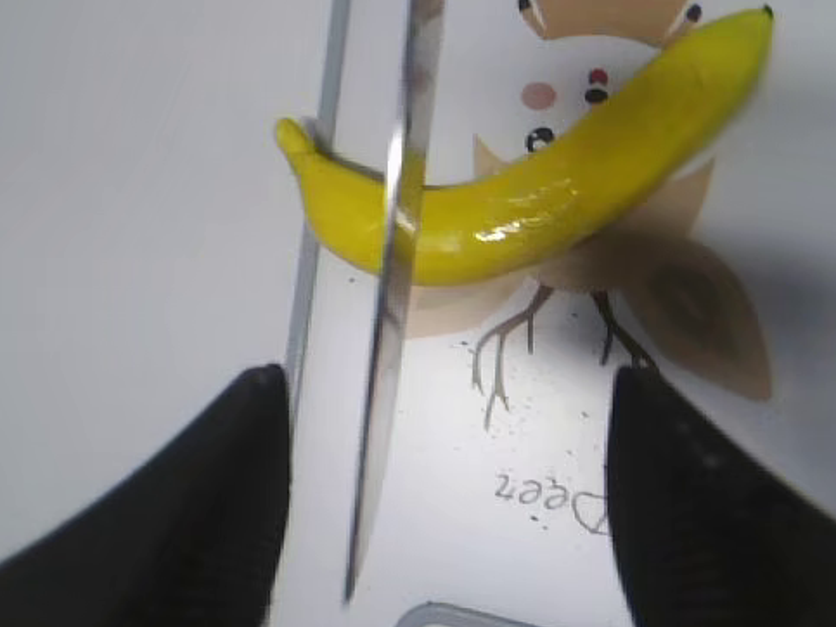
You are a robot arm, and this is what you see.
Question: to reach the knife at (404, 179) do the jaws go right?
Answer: no

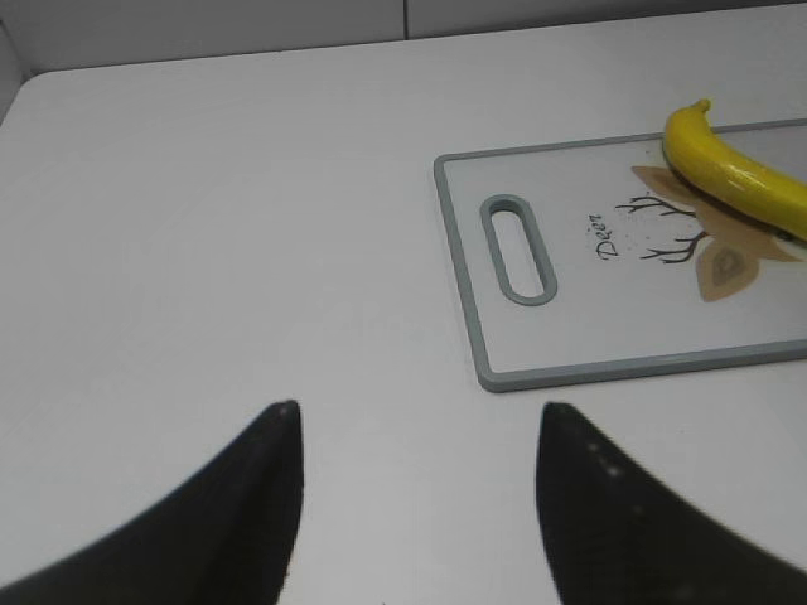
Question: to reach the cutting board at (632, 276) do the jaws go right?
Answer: yes

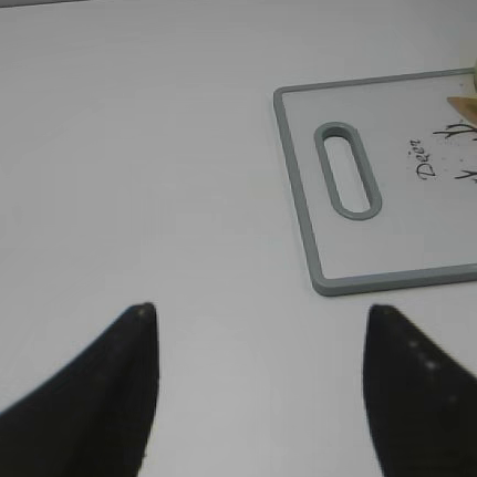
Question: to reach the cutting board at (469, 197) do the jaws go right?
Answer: yes

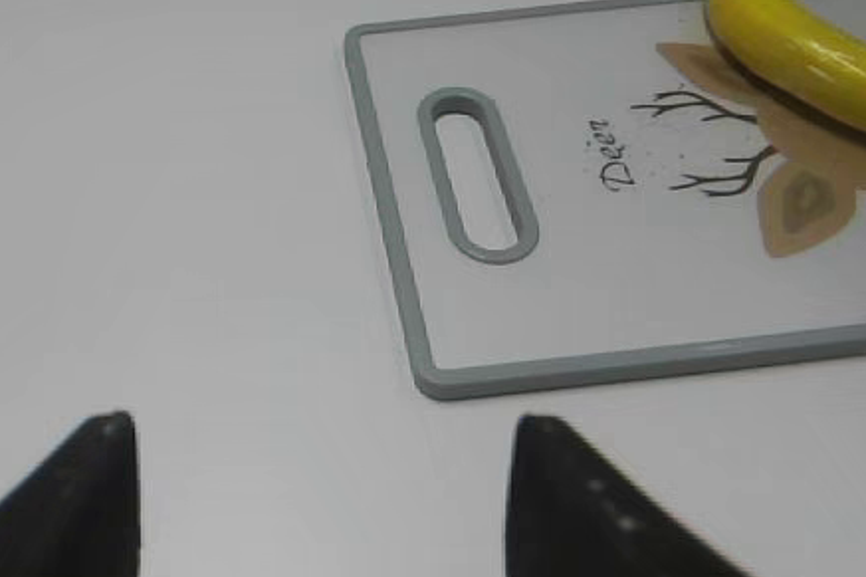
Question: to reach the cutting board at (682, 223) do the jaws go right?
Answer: yes

